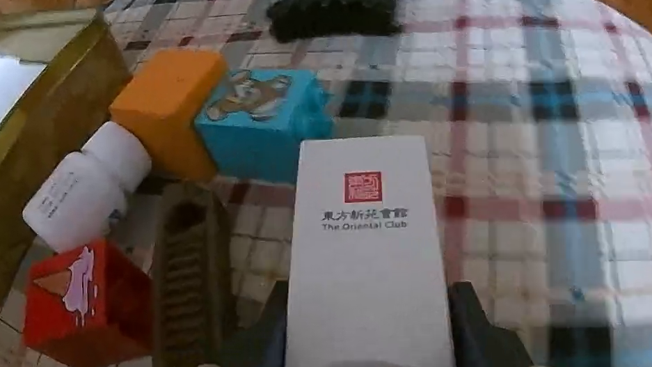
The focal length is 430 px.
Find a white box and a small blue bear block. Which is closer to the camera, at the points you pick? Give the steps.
White box: at (369, 260), depth ≈ 10.9 cm
Small blue bear block: at (261, 121), depth ≈ 14.1 cm
Depths: 10.9 < 14.1
Closer: white box
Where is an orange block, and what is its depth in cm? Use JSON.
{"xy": [171, 111], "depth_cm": 14.0}
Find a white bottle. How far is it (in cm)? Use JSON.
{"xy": [84, 191], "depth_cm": 13.3}
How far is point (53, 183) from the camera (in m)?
0.130
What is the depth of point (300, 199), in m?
0.123
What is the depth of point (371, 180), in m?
0.124
